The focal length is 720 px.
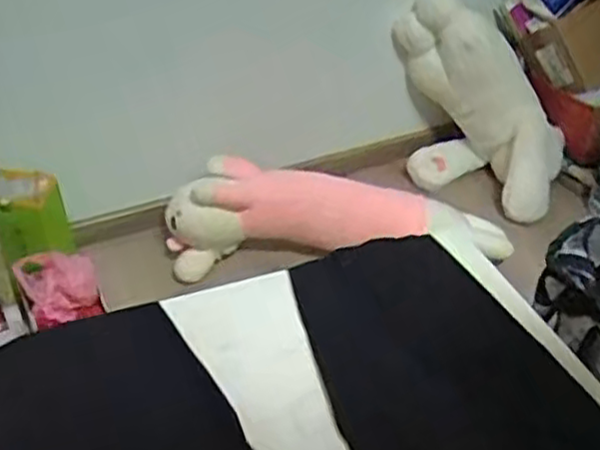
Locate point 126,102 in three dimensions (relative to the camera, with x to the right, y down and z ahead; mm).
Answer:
(-283, -200, 1177)

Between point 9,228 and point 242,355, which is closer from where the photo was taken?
point 242,355

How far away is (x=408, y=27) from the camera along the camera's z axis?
163.8 centimetres

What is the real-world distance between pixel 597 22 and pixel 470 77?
315 millimetres

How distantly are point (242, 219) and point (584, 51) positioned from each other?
87.8 centimetres

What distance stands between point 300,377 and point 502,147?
3.677 feet

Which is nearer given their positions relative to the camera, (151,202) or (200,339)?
(200,339)

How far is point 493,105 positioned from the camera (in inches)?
64.45

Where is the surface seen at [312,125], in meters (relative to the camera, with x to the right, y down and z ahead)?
(0.030, -0.230, 1.649)

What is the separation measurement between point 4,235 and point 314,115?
0.697 m

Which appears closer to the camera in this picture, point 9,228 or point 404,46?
point 9,228

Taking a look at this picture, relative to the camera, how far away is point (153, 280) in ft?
4.980

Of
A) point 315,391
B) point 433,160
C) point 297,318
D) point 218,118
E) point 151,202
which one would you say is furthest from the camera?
point 433,160

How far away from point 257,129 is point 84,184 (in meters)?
0.361

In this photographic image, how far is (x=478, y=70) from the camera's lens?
163.1cm

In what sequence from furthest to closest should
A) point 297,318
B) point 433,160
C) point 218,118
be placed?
1. point 433,160
2. point 218,118
3. point 297,318

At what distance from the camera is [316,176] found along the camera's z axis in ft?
4.749

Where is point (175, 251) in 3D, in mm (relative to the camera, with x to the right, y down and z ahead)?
(-262, 57, 1520)

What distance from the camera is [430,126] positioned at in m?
1.819

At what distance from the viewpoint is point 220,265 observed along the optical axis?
1540 millimetres

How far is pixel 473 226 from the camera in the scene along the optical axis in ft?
4.971

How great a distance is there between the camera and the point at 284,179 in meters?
1.473

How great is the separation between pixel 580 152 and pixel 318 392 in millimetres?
1232
